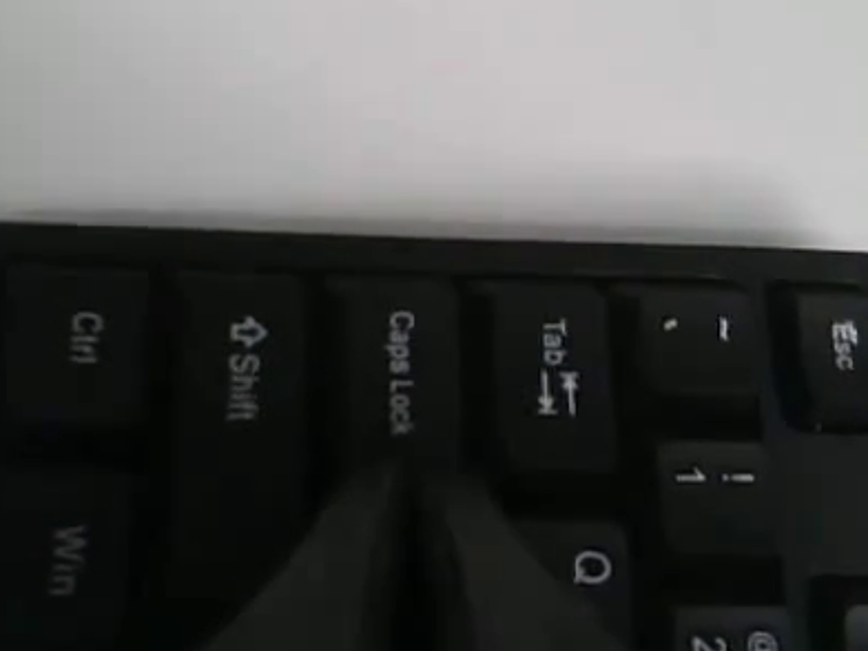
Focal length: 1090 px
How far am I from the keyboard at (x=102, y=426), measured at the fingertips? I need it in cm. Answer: Approximately 3.9 centimeters.
